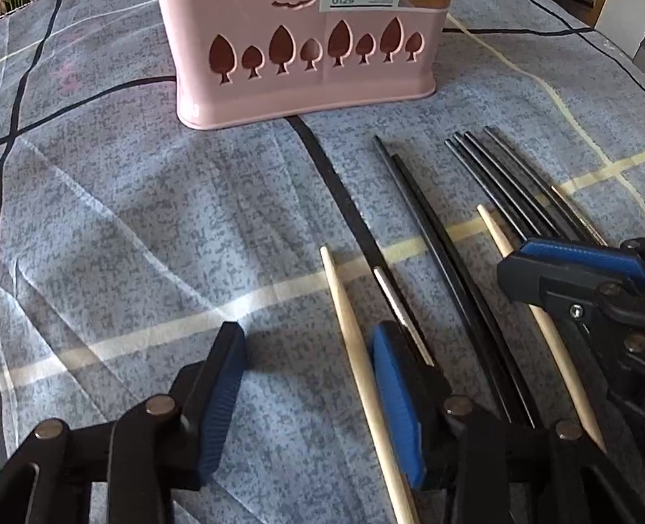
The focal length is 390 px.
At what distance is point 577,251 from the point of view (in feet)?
0.382

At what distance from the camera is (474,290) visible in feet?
0.440

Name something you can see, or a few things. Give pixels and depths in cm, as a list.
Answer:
- pink divided chopstick basket (307, 9): 13.8 cm
- wooden chopstick (357, 353): 12.3 cm
- table (62, 210): 14.3 cm

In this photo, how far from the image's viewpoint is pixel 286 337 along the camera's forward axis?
125mm

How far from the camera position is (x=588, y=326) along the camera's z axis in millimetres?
96

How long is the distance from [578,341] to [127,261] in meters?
0.181

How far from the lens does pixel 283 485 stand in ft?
0.335

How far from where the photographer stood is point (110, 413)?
0.106 metres

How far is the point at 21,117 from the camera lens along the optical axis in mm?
174

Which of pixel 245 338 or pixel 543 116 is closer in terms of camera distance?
pixel 245 338

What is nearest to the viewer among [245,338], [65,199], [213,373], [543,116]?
[213,373]

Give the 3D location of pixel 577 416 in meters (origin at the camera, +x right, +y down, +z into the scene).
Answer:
(0.097, 0.061, 0.115)

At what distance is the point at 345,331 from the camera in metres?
0.127

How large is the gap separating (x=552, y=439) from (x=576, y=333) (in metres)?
0.086

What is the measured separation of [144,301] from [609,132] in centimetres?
28.5

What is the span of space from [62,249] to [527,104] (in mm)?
258

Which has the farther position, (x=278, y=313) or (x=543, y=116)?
(x=543, y=116)

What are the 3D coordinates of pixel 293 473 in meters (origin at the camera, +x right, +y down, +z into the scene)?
(-0.008, 0.065, 0.104)
